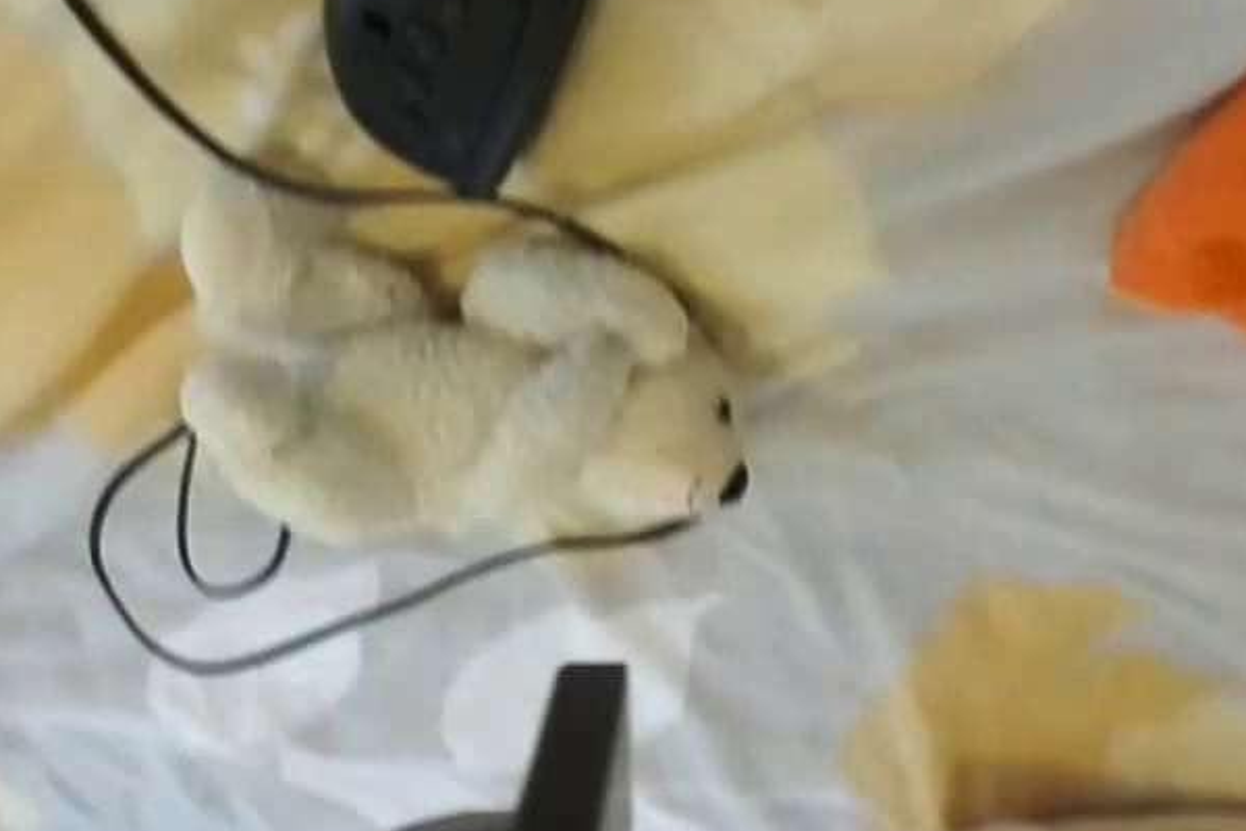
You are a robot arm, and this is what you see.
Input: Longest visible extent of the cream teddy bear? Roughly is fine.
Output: About 18 cm
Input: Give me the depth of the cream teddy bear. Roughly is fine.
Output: About 48 cm
